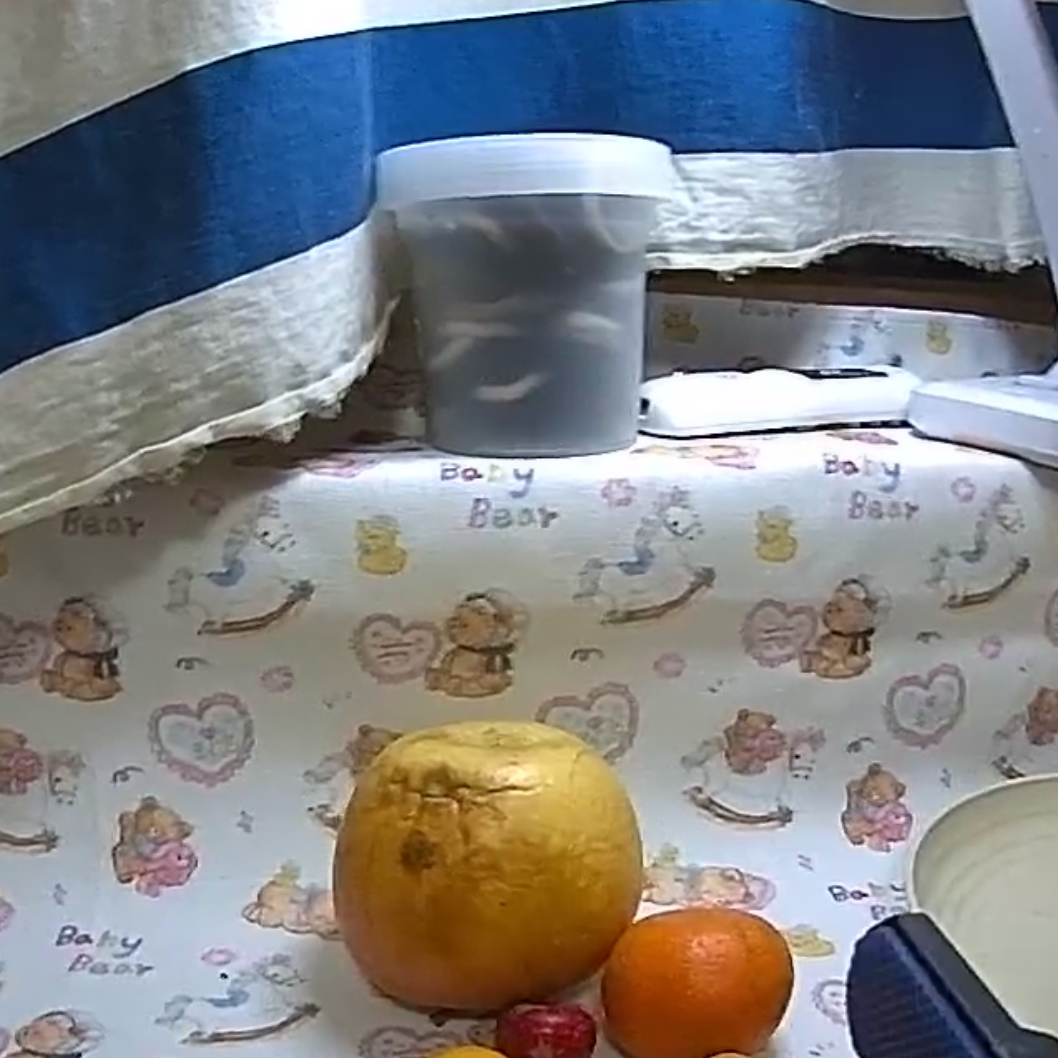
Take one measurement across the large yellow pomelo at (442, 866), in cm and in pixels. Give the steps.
Actual size ≈ 8.3 cm
Edges: (334, 866), (641, 866)
Size in the image = 641 - 334 = 307 px
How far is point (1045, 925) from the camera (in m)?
0.278
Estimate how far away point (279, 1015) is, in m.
0.281
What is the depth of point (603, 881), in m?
0.256
